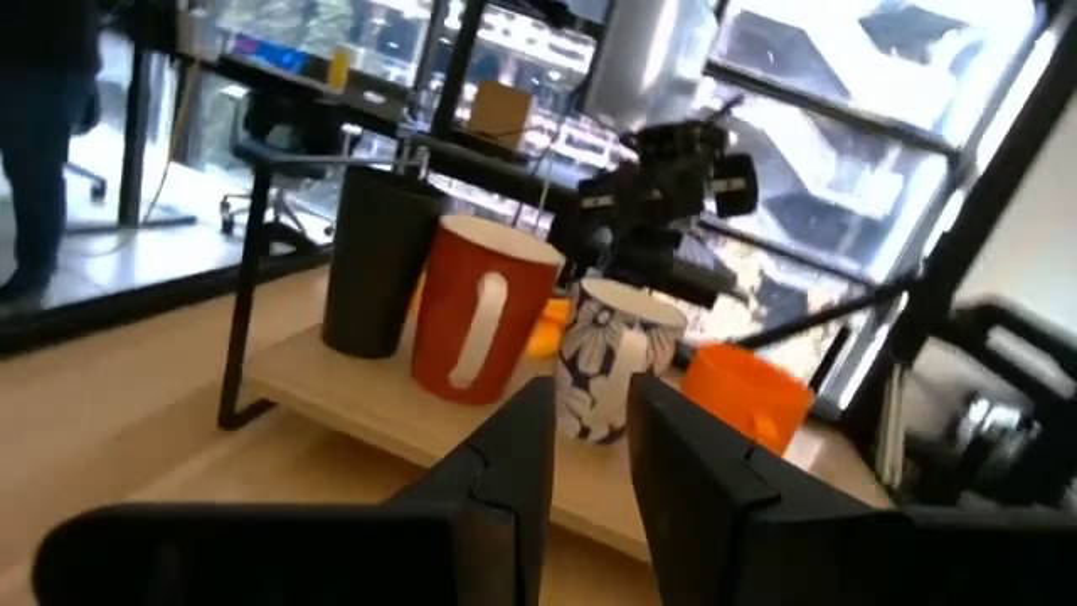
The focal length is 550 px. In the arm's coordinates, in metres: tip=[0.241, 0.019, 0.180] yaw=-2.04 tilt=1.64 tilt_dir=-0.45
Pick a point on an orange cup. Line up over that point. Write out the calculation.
Orange cup: pixel (734, 384)
Spot straight below the gripper: below the picture
Error right in the picture ≈ 0.150 m
Error up in the picture ≈ 0.248 m
Picture right, in the arm's axes = (cos(yaw), sin(yaw)) = (cos(-2.04), sin(-2.04)) = (-0.452, -0.892)
Picture up, in the arm's axes = (-sin(yaw), cos(yaw)) = (0.892, -0.452)
Move = error right × picture right + error up × picture up = 0.150 × (-0.452, -0.892) + 0.248 × (0.892, -0.452) = (0.153, -0.246) m
New position = tip + move = (0.241, 0.019) + (0.153, -0.246) = (0.394, -0.227) m
Length of the move = √(0.153² + (-0.246)²) = 0.290 m
Lined up before moving (within 0.02 m)? 0.290 ≥ 0.02, so no
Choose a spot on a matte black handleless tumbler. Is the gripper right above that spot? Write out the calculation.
Matte black handleless tumbler: pixel (391, 209)
Spot straight below the gripper: below the picture
Error right in the picture ≈ -0.110 m
Error up in the picture ≈ 0.267 m
Picture right, in the arm's axes = (cos(yaw), sin(yaw)) = (cos(-2.04), sin(-2.04)) = (-0.452, -0.892)
Picture up, in the arm's axes = (-sin(yaw), cos(yaw)) = (0.892, -0.452)
Move = error right × picture right + error up × picture up = -0.110 × (-0.452, -0.892) + 0.267 × (0.892, -0.452) = (0.288, -0.023) m
New position = tip + move = (0.241, 0.019) + (0.288, -0.023) = (0.529, -0.004) m
Length of the move = √(0.288² + (-0.023)²) = 0.289 m
Lined up (within 0.02 m)? 0.289 ≥ 0.02, so no
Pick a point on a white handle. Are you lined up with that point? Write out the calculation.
White handle: pixel (492, 285)
Spot straight below the gripper: below the picture
Error right in the picture ≈ -0.029 m
Error up in the picture ≈ 0.227 m
Picture right, in the arm's axes = (cos(yaw), sin(yaw)) = (cos(-2.04), sin(-2.04)) = (-0.452, -0.892)
Picture up, in the arm's axes = (-sin(yaw), cos(yaw)) = (0.892, -0.452)
Move = error right × picture right + error up × picture up = -0.029 × (-0.452, -0.892) + 0.227 × (0.892, -0.452) = (0.216, -0.077) m
New position = tip + move = (0.241, 0.019) + (0.216, -0.077) = (0.457, -0.058) m
Length of the move = √(0.216² + (-0.077)²) = 0.229 m
Lined up (within 0.02 m)? 0.229 ≥ 0.02, so no
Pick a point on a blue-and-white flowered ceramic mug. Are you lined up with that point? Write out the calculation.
Blue-and-white flowered ceramic mug: pixel (626, 327)
Spot straight below the gripper: below the picture
Error right in the picture ≈ 0.064 m
Error up in the picture ≈ 0.242 m
Picture right, in the arm's axes = (cos(yaw), sin(yaw)) = (cos(-2.04), sin(-2.04)) = (-0.452, -0.892)
Picture up, in the arm's axes = (-sin(yaw), cos(yaw)) = (0.892, -0.452)
Move = error right × picture right + error up × picture up = 0.064 × (-0.452, -0.892) + 0.242 × (0.892, -0.452) = (0.187, -0.166) m
New position = tip + move = (0.241, 0.019) + (0.187, -0.166) = (0.428, -0.147) m
Length of the move = √(0.187² + (-0.166)²) = 0.250 m
Lined up (within 0.02 m)? 0.250 ≥ 0.02, so no
